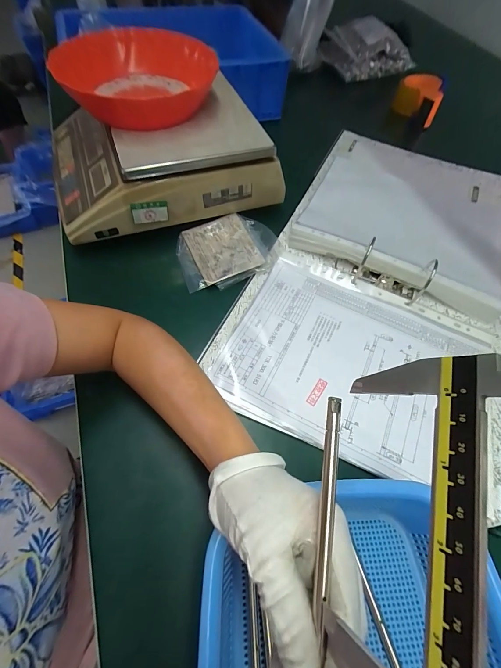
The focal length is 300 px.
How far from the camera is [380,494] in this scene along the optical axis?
0.777ft

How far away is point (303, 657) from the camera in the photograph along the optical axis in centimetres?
12.7

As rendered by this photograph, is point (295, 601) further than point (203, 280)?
No

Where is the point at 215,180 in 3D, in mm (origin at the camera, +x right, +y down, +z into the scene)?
(-48, -207, 399)

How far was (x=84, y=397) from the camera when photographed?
1.041ft

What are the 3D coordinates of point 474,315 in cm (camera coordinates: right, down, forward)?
(30.7, -2.6, 40.7)

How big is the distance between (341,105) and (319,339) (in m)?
0.671

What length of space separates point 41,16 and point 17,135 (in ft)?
2.138

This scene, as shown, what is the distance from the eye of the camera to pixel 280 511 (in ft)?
0.532

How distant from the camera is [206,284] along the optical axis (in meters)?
0.405

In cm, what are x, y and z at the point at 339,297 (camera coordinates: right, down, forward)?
(12.2, -5.0, 40.7)

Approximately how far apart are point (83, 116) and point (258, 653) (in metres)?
0.653

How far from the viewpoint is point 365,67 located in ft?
2.276

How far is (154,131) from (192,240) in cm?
14.1

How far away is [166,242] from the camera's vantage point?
44.4 cm

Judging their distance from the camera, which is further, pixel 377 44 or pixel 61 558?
pixel 377 44

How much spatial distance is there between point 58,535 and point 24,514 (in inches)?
1.31

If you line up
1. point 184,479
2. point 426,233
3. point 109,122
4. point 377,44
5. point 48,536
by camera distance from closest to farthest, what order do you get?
point 48,536
point 184,479
point 109,122
point 426,233
point 377,44

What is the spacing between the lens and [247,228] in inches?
17.89

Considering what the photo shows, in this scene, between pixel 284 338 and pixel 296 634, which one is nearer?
pixel 296 634

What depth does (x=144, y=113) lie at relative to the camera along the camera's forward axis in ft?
1.142

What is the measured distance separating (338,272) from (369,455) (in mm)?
244

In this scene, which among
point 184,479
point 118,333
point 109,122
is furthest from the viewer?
point 109,122
